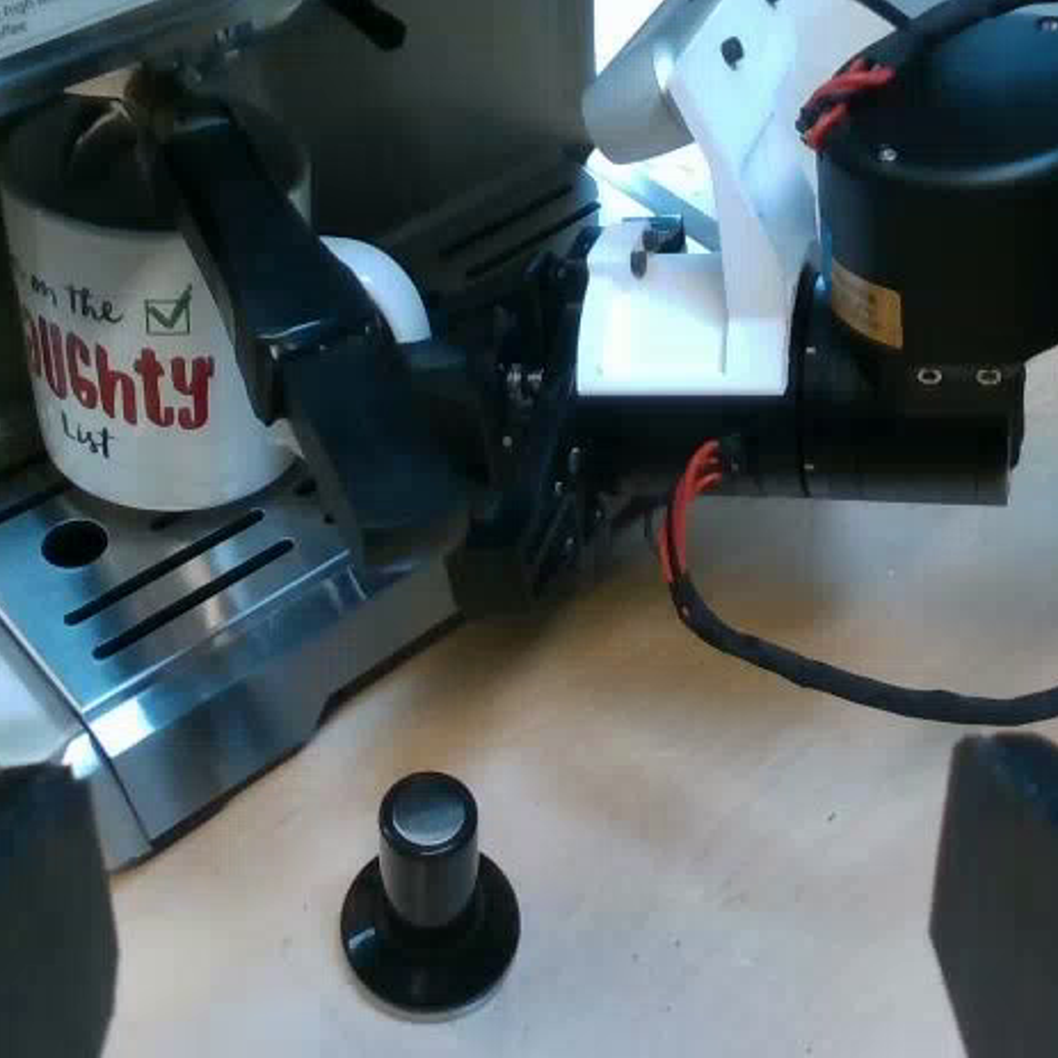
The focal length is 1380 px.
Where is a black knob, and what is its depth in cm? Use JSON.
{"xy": [428, 922], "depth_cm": 36.3}
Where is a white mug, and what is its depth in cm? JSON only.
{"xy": [149, 423], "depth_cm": 37.0}
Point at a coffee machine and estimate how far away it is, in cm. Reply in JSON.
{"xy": [170, 668], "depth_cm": 37.9}
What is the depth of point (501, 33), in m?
0.479
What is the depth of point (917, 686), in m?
0.451
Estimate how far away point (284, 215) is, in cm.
27.8
